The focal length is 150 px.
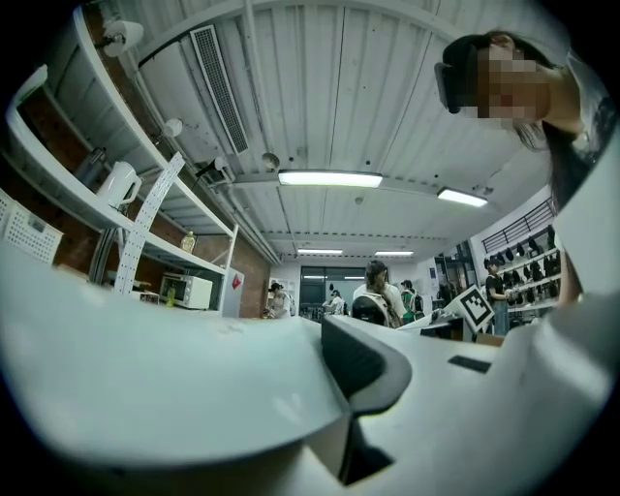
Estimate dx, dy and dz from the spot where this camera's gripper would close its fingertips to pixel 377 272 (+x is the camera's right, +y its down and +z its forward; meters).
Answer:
(0.537, 0.160, 1.005)

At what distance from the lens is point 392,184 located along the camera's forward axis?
6.061 feet

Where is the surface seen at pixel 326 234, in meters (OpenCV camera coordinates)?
(0.438, -0.296, 3.746)

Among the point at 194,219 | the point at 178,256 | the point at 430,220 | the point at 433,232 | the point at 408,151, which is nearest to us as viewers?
the point at 178,256

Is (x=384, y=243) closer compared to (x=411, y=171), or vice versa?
(x=411, y=171)

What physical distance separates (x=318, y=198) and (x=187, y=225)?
6.495ft

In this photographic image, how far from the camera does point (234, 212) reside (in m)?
2.197

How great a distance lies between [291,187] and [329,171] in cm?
93.7

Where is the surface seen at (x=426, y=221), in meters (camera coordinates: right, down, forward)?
(2.707, -0.581, 2.855)

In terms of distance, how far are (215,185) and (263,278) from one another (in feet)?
10.614

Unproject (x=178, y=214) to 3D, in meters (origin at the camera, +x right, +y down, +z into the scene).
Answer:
(-1.271, -0.309, 1.127)

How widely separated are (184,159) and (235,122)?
2.344 feet

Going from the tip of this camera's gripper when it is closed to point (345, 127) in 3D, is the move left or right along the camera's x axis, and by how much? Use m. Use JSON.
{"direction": "right", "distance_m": 0.377}

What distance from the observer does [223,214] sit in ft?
7.441

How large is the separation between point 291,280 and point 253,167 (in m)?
3.530

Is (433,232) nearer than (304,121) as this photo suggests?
No

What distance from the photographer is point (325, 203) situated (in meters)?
2.608

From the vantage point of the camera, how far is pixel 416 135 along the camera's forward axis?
4.049 feet

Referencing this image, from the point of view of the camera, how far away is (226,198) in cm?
190.1

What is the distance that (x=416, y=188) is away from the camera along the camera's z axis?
6.048 feet

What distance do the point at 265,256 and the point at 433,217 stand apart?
4.487 m

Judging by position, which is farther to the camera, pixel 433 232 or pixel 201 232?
pixel 433 232

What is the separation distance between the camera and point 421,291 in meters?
4.549

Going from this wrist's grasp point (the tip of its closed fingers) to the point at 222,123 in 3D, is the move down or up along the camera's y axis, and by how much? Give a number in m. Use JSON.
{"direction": "up", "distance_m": 1.177}

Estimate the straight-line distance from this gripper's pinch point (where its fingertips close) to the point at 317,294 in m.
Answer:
4.658

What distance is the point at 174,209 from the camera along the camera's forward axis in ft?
3.447

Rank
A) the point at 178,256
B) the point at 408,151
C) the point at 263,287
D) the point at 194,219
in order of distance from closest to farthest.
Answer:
the point at 178,256 → the point at 194,219 → the point at 408,151 → the point at 263,287
